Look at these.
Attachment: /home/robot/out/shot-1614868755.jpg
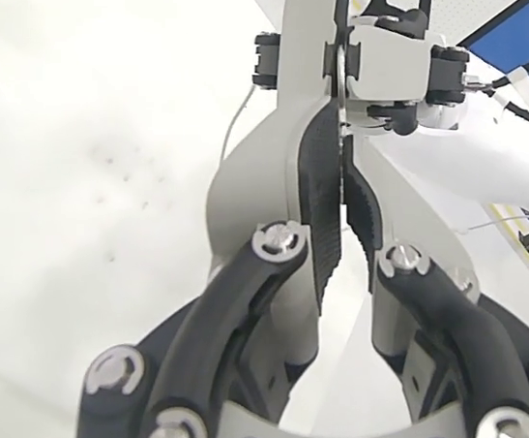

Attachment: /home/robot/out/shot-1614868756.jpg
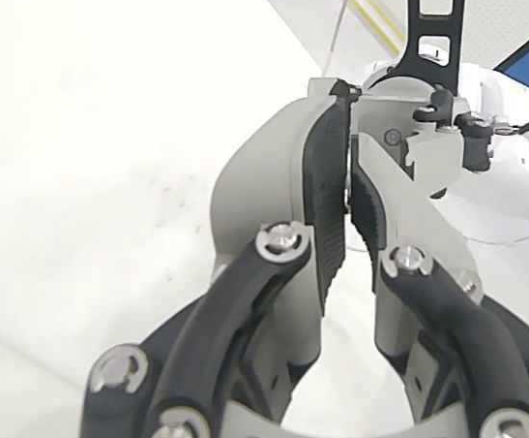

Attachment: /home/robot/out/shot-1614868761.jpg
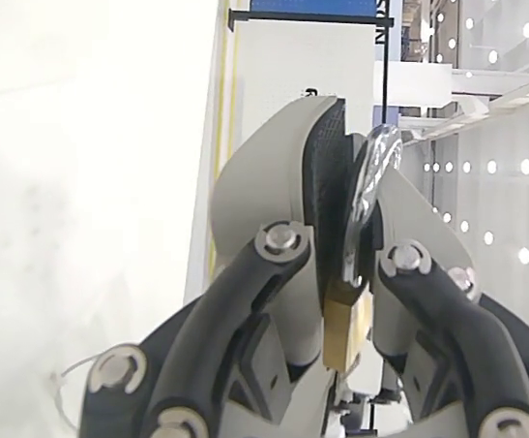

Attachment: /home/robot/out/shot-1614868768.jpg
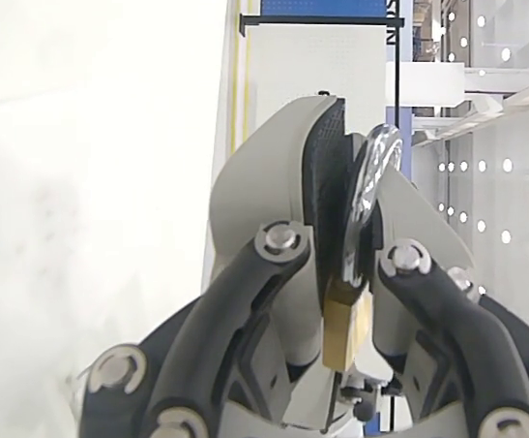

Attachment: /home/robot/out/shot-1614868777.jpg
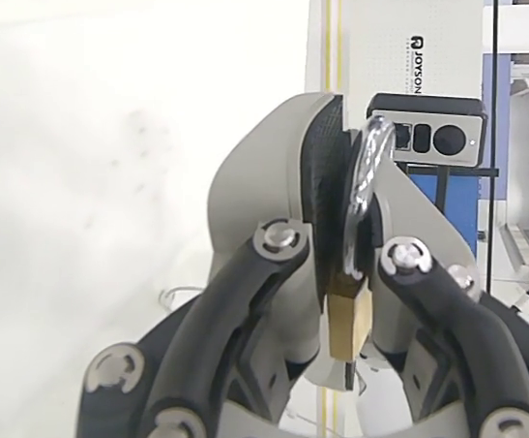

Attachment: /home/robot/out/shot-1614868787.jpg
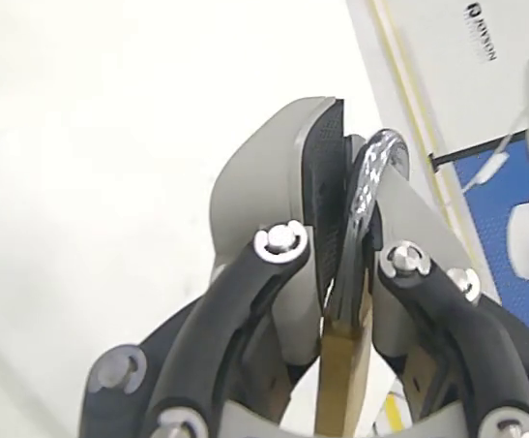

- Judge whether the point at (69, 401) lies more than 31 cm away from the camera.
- Nope.
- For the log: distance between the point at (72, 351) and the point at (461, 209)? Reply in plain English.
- 327.7 cm
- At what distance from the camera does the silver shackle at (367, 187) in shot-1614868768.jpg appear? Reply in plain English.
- Estimated at 11.6 cm.
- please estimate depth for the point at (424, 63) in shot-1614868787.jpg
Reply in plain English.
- Roughly 292.6 cm from the viewpoint.
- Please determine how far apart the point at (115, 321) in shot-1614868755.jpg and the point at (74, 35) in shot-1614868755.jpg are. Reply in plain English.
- It's about 23.4 cm.
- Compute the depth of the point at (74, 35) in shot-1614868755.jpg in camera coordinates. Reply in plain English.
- Close to 39.4 cm.
